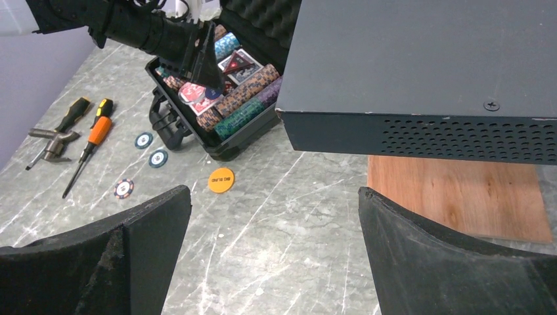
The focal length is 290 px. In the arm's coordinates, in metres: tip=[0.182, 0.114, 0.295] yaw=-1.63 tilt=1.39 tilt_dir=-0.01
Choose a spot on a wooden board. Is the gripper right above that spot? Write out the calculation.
Wooden board: pixel (478, 197)
Spot straight below the gripper: (329, 269)
Error right in the image ≈ 0.209 m
Error up in the image ≈ 0.084 m
Image right, in the arm's axes = (cos(yaw), sin(yaw)) = (cos(-1.63), sin(-1.63)) = (-0.059, -0.998)
Image up, in the arm's axes = (-sin(yaw), cos(yaw)) = (0.998, -0.059)
Move = error right × image right + error up × image up = 0.209 × (-0.059, -0.998) + 0.084 × (0.998, -0.059) = (0.072, -0.214) m
New position = tip + move = (0.182, 0.114) + (0.072, -0.214) = (0.254, -0.100) m
Length of the move = √(0.072² + (-0.214)²) = 0.226 m
Lined up (within 0.02 m)? 0.226 ≥ 0.02, so no
